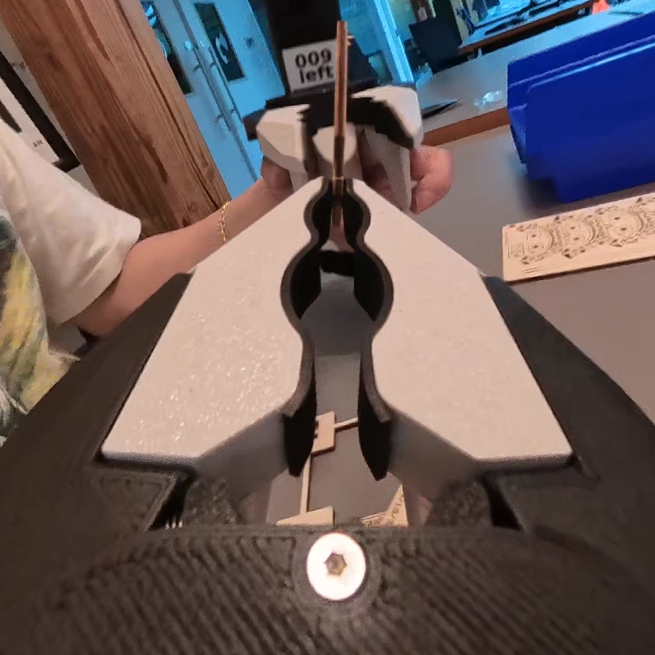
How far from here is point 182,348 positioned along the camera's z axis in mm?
81

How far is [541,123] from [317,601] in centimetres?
37.8

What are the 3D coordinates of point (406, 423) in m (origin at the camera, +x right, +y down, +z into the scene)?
(0.011, 0.012, 0.072)

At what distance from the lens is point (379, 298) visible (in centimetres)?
9.7

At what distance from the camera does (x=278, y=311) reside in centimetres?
8.8

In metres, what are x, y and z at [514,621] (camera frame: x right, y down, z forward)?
(0.018, 0.026, 0.053)

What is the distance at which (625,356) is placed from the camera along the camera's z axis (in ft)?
0.754

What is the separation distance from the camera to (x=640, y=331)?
9.40 inches

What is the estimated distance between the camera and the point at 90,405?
0.074 metres

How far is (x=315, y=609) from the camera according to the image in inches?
2.11

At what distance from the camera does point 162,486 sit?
0.066 meters

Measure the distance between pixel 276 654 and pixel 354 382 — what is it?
0.244m

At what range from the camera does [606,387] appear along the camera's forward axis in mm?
76

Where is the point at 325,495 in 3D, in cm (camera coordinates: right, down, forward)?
(0.0, 6.9, 23.5)
